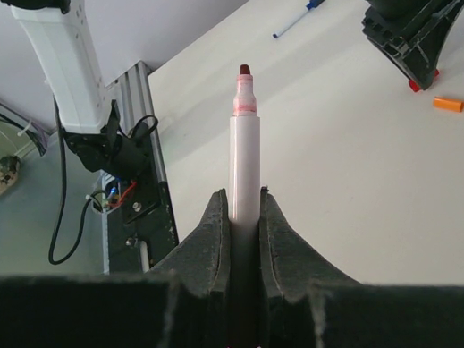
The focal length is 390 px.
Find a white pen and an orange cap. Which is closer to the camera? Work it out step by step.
White pen: at (243, 192), depth ~ 11.0 cm
Orange cap: at (443, 103), depth ~ 42.1 cm
Compare the depths: 11.0 < 42.1
Closer: white pen
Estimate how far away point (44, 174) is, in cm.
81.4
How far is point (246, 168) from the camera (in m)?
0.110
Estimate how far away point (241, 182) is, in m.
0.110
